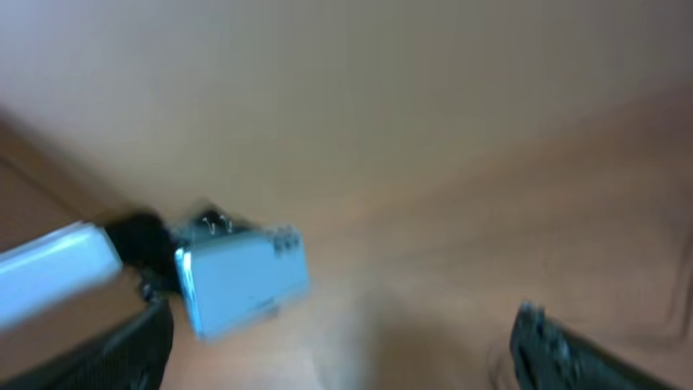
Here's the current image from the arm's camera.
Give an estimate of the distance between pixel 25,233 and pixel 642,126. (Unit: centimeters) Somewhere around 128.6 centimeters.
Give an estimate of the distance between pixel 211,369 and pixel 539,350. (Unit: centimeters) Somewhere around 71.1 centimeters.
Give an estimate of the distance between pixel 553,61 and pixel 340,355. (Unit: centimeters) Somewhere around 53.9 centimeters.
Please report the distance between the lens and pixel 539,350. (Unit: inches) Roughly 3.2 inches from the viewpoint.
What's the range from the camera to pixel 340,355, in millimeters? Depth: 506 millimeters.
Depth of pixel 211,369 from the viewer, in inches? I'd estimate 25.9 inches.
